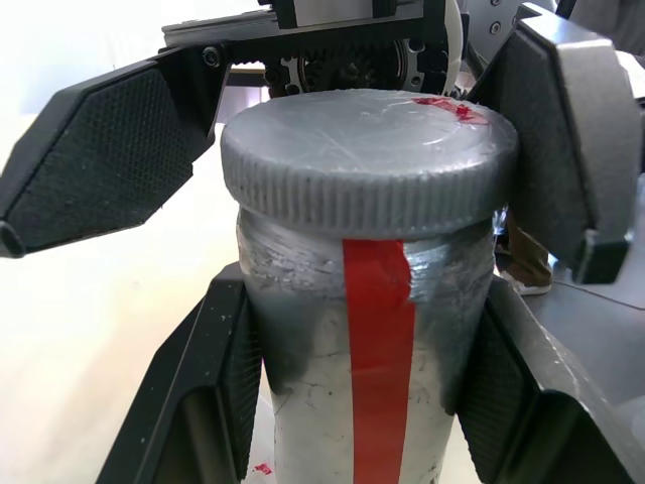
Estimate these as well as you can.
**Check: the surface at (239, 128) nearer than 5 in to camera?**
Yes

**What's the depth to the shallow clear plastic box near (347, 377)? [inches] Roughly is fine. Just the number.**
No shallow clear plastic box in this image

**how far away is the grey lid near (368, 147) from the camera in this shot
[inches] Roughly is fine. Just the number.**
2

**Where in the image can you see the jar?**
(302, 342)

